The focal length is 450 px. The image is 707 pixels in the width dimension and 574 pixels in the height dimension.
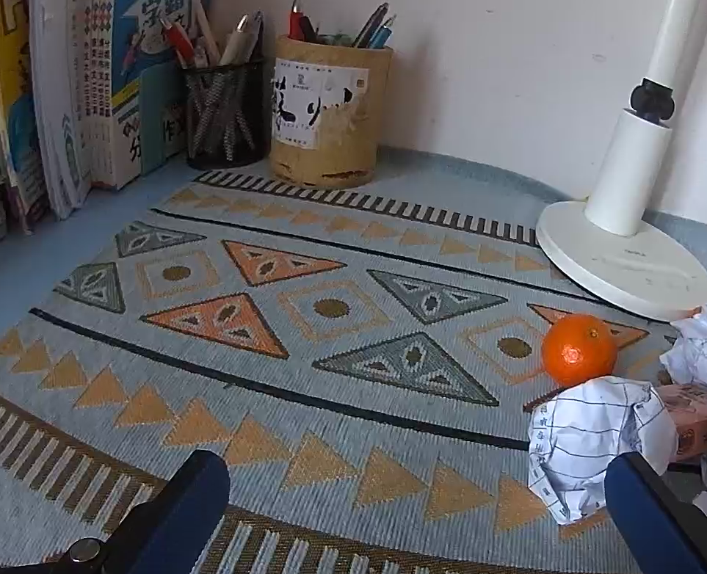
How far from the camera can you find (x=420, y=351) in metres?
0.216

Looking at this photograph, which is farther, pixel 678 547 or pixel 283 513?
pixel 283 513

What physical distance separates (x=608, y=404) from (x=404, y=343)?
10.9cm

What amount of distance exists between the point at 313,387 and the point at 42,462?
0.127m

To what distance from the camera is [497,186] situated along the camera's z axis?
0.397m

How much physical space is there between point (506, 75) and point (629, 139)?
126 millimetres

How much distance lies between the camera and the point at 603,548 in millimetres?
129

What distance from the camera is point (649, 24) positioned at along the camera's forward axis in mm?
280

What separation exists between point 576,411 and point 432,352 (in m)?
0.088

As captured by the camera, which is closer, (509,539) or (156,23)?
(509,539)

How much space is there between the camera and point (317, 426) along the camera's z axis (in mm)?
176

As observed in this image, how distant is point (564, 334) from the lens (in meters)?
0.195

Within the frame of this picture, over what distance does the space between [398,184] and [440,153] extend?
0.065m

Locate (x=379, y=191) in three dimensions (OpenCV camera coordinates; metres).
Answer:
(0.021, -0.078, 0.366)

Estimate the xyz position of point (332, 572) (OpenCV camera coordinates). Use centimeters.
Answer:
(-0.9, 9.2, 12.6)

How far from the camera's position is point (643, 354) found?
0.223 m

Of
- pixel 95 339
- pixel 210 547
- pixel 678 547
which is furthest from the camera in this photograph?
pixel 95 339

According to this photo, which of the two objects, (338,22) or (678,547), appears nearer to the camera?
(678,547)

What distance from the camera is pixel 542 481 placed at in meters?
0.140

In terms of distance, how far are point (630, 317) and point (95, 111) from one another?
431 mm

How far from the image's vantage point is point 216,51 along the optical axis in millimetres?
344

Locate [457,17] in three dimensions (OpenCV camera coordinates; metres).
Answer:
(0.082, -0.239, 0.338)

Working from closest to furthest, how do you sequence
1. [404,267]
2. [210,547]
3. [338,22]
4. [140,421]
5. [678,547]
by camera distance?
[678,547]
[210,547]
[140,421]
[404,267]
[338,22]
